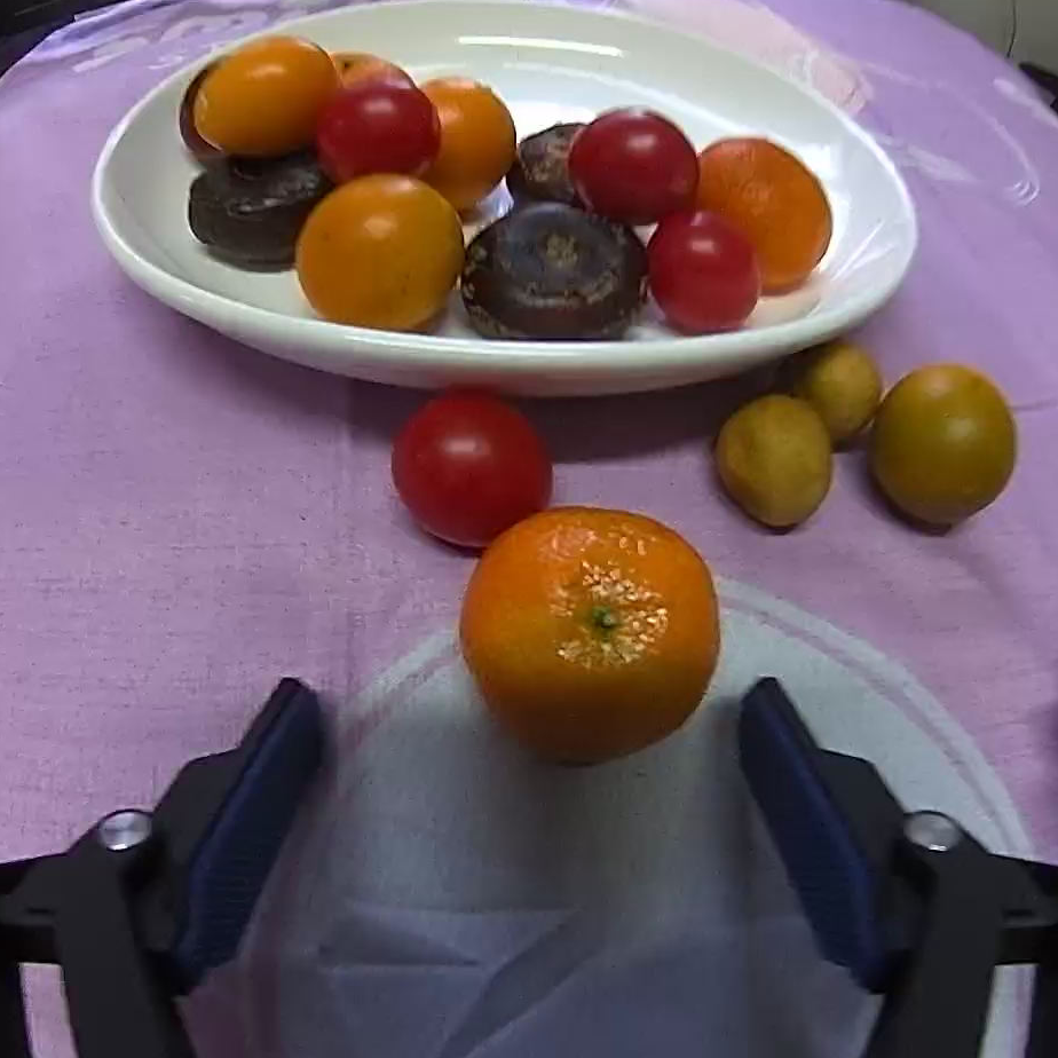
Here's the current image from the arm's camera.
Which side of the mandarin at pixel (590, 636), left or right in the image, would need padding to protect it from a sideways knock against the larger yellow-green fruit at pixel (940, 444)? right
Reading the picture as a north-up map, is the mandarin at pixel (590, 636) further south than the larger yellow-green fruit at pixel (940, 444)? yes
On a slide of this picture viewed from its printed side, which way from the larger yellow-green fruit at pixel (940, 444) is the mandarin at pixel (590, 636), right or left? left
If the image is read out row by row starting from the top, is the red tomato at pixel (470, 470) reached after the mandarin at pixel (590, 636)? no
